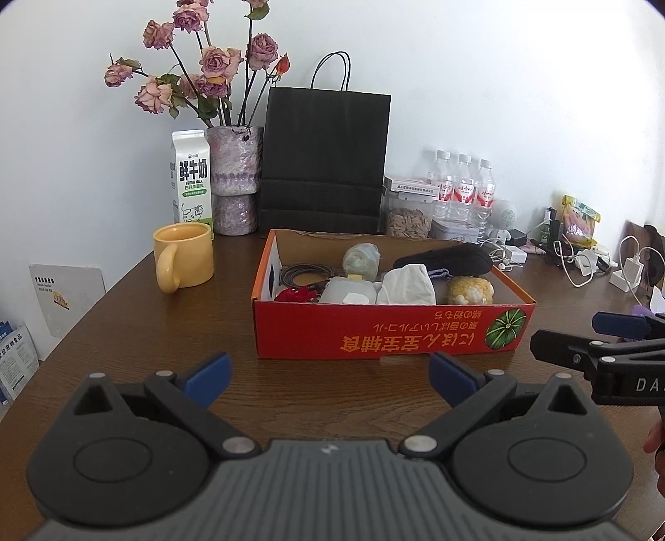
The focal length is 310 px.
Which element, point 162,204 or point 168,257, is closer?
point 168,257

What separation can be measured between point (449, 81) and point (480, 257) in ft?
1.772

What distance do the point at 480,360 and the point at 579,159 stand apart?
852 millimetres

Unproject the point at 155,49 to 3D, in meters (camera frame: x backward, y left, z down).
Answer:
(-0.532, 0.444, -0.579)

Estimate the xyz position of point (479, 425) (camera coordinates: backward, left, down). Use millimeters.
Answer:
(-67, -38, 38)

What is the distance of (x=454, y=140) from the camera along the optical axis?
0.682 m

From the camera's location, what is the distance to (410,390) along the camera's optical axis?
28.2 centimetres

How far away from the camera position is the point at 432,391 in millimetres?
281

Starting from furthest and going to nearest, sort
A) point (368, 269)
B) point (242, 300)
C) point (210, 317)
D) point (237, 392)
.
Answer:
point (368, 269), point (242, 300), point (210, 317), point (237, 392)

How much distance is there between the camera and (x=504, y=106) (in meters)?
0.638

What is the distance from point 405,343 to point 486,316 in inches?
3.78

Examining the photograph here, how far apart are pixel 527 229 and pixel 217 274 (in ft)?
2.772

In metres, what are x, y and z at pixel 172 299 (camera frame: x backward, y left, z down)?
(-0.398, 0.223, 0.030)

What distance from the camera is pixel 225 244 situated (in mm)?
604

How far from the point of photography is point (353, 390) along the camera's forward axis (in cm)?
27.9

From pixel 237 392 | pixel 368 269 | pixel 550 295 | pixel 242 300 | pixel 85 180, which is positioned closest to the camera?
pixel 237 392

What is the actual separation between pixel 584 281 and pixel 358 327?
692mm

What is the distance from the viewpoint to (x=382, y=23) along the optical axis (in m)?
0.548

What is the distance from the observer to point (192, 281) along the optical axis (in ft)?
1.411

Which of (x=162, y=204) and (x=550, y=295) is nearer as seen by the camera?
(x=550, y=295)

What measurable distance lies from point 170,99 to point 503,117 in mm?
789

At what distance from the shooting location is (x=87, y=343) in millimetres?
283
